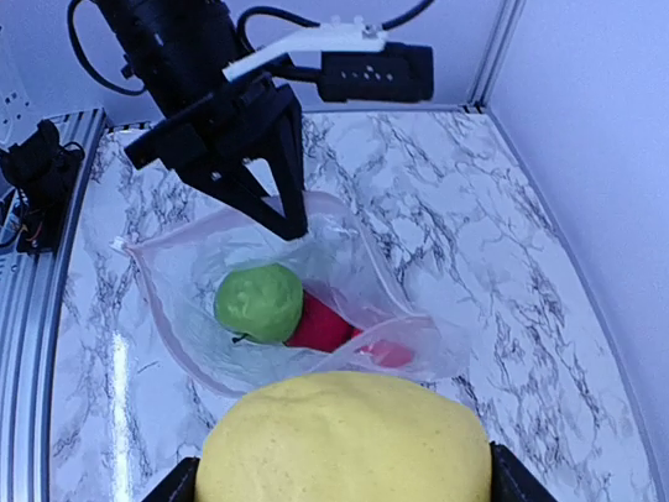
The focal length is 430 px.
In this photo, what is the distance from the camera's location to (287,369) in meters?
0.402

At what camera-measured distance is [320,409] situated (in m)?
0.080

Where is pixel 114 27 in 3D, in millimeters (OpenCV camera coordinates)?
(-110, -113, 175)

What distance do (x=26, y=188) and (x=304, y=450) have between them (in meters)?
0.598

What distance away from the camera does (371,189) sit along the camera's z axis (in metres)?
0.607

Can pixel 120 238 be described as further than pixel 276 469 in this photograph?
Yes

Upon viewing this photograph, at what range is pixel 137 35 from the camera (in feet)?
0.568

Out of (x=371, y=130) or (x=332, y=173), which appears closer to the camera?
(x=332, y=173)

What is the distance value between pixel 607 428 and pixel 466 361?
0.213 m

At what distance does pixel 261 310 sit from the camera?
13.67 inches

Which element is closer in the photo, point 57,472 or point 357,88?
point 357,88

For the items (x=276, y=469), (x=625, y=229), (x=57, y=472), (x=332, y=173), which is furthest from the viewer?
(x=332, y=173)

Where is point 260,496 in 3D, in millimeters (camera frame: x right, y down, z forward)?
(-14, 45, 68)

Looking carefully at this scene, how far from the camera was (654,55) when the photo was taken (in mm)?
389

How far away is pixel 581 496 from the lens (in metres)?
0.375

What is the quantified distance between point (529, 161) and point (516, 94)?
5.12 inches

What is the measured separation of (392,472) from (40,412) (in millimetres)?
480

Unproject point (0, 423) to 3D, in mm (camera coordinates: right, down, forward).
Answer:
(-386, 196, 358)

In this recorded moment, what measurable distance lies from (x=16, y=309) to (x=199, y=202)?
0.965 ft

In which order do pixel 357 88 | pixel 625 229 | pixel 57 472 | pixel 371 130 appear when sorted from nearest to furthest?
pixel 357 88 < pixel 57 472 < pixel 625 229 < pixel 371 130

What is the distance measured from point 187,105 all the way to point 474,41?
68.9cm

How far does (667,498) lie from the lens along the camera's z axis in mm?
366

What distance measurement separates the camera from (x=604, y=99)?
492mm
